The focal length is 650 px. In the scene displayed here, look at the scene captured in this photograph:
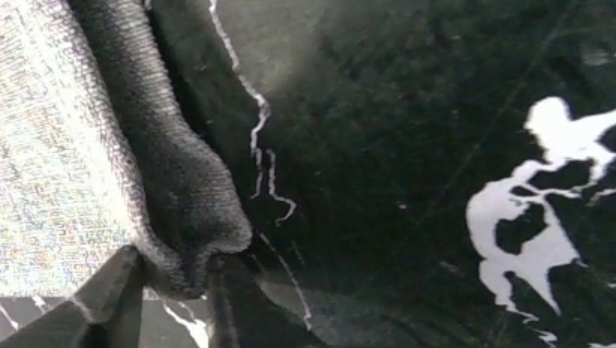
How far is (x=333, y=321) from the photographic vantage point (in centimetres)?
14.5

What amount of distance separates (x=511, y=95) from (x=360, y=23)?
0.082 feet

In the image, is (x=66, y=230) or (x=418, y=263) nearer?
(x=418, y=263)

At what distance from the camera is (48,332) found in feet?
0.288

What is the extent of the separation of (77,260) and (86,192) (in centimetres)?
2.8

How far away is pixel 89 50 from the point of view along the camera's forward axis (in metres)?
0.126

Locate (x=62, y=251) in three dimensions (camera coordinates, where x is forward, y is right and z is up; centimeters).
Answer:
(17.2, -6.8, -2.1)

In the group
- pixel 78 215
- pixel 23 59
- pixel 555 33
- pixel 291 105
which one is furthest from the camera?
pixel 78 215

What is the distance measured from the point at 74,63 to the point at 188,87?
24 millimetres

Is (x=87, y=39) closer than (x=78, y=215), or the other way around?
(x=87, y=39)

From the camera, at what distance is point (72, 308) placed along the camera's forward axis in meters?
0.098

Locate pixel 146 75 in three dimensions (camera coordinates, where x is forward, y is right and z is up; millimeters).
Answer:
(125, -32, 19)

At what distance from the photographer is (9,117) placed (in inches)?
5.99

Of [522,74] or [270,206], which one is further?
[270,206]

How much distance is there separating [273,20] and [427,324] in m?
0.067

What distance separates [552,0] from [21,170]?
129mm

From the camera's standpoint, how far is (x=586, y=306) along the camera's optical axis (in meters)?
0.116

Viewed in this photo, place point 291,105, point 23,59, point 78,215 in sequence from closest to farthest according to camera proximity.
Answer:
1. point 291,105
2. point 23,59
3. point 78,215

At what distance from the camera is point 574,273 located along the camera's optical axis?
0.371 feet

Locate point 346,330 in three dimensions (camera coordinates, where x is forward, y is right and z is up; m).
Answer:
(0.145, 0.008, -0.034)

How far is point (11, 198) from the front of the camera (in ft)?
0.560

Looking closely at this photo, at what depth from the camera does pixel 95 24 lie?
124mm
